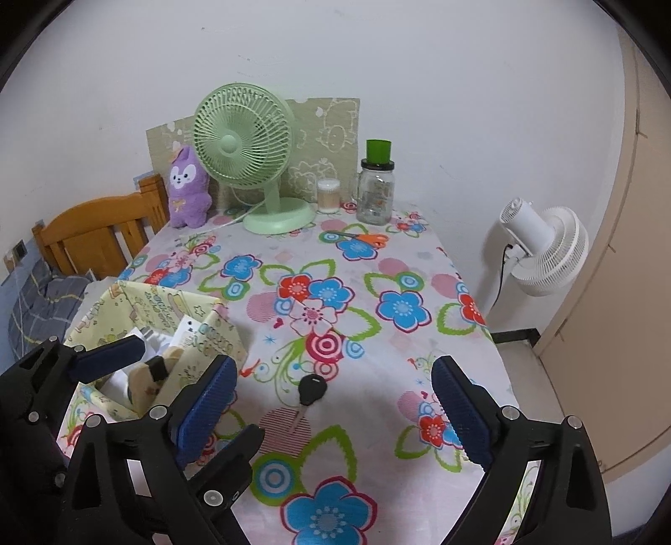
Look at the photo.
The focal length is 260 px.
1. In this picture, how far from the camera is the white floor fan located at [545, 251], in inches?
20.3in, roughly.
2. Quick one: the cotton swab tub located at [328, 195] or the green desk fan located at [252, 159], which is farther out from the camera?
The cotton swab tub is further away.
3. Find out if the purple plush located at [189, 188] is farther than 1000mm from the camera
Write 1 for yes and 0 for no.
0
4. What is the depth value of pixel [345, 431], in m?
It's about 0.232m away.
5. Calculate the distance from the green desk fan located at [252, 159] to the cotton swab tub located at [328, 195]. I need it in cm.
It's about 23.0cm.
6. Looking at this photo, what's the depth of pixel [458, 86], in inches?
Its depth is about 17.5in.
